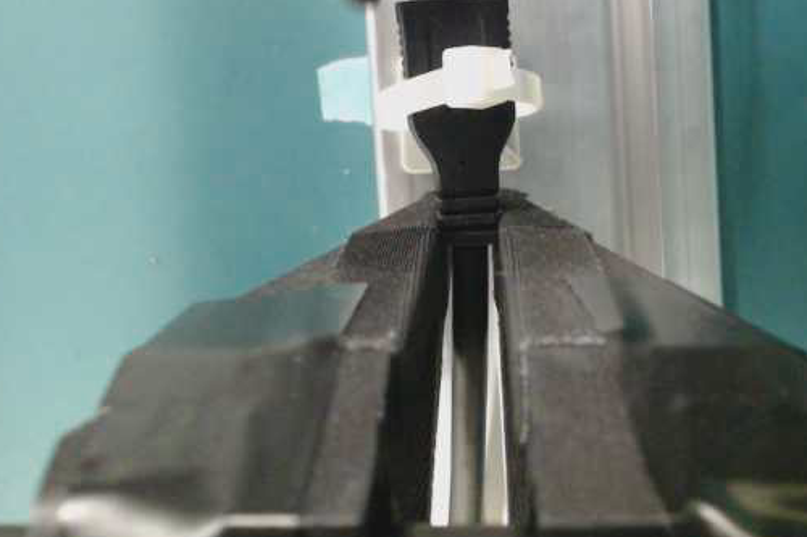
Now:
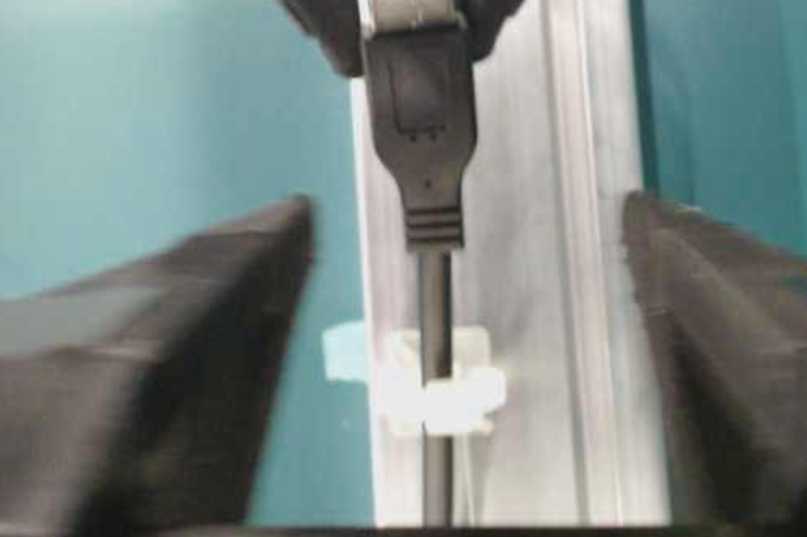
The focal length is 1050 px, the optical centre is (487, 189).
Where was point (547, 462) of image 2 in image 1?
[581, 209]
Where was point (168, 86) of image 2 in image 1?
out of view
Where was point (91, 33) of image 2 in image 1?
out of view
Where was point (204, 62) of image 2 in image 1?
out of view
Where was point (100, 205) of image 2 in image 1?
out of view
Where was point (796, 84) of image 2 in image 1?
out of view
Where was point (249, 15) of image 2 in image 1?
out of view
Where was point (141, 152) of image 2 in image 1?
out of view
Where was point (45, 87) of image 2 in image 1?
out of view
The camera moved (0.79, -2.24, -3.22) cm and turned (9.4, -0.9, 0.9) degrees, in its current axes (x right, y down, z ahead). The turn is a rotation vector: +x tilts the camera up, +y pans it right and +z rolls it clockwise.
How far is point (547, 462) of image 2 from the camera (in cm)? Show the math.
Match in image 1: (581, 209)
Lens distortion: small
Corrected for the turn = (581, 209) rotated by (-9.4, 0.9, -0.9) degrees = (601, 382)
Disparity in y = 382 − 462 = -80 px
Pixels from centre = 382 − 189 = 193 px
Depth = (focal length × move down − pixels from centre × move ahead) ÷ disparity = (1050 × (-2.24) − 193 × (-3.22)) ÷ (-80) = (-2352 − (-621.46)) ÷ (-80) = -1730.54 ÷ (-80) = 21.6 cm
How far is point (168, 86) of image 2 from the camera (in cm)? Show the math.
Match in image 1: out of view, so can't triangulate
Depth by eye ≈ 24.7 cm
